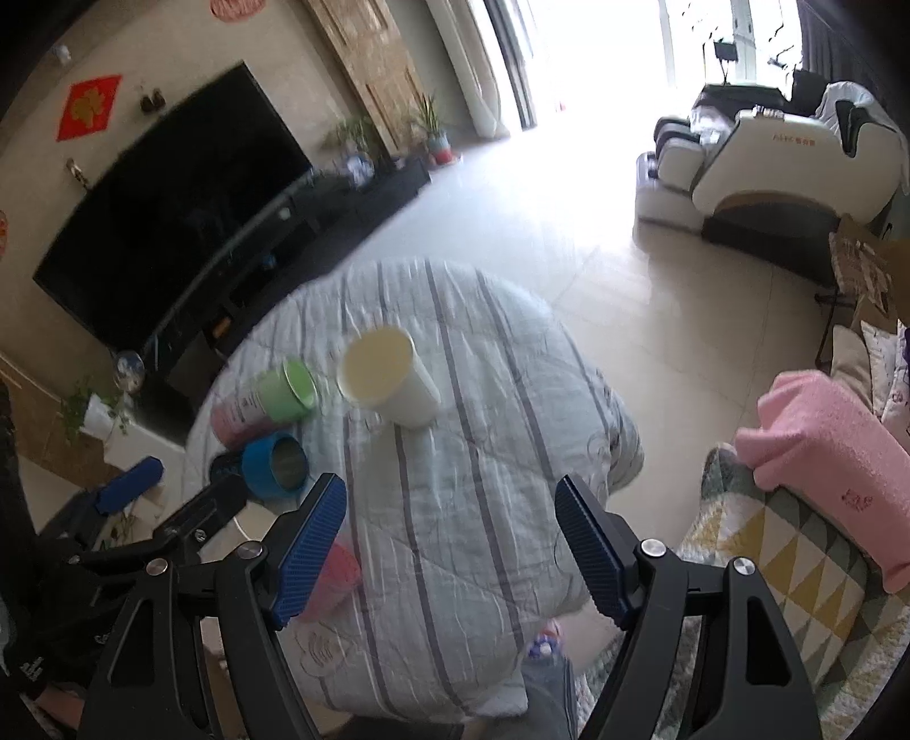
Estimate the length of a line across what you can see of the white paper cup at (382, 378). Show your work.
True size ≈ 9.1 cm
Edges: (361, 335), (407, 426)
Size in pixels = √((407 - 361)² + (426 - 335)²) = 102 px
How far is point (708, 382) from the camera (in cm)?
91.0
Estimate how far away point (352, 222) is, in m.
1.68
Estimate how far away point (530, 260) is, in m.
1.37
